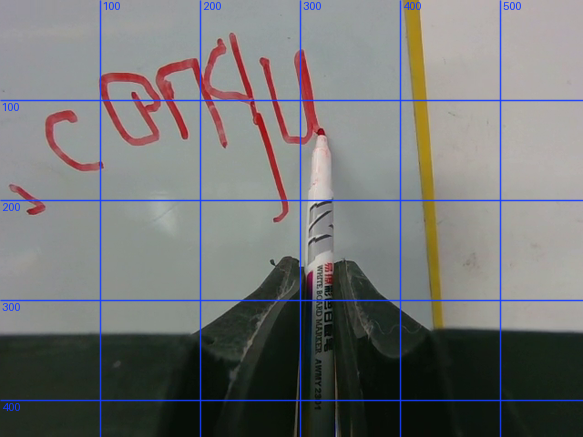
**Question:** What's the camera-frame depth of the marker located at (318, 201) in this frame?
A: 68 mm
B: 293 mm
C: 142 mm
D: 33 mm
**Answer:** C

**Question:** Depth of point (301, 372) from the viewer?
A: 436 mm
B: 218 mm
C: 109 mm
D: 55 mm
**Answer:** C

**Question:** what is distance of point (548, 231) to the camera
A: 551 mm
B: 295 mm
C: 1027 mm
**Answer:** B

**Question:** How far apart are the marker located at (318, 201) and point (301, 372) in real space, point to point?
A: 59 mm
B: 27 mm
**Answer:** A

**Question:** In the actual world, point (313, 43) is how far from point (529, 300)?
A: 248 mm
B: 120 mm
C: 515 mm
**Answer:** A

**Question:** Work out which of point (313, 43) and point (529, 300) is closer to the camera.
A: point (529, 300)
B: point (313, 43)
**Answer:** B

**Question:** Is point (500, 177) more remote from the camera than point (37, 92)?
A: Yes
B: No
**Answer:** A

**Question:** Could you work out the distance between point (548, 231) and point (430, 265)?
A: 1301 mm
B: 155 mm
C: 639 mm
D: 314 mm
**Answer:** B

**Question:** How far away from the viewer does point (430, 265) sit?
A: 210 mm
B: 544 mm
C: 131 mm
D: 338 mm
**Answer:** A

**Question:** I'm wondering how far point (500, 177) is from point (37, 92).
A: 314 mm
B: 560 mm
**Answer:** A

